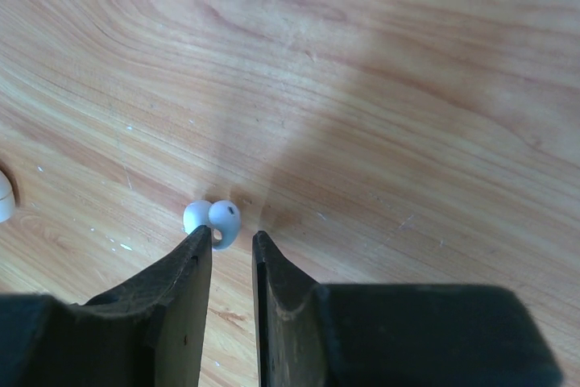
Q1. from the fingertips, is the white earbud located at (218,215) under 0.8 inches away
A1. Yes

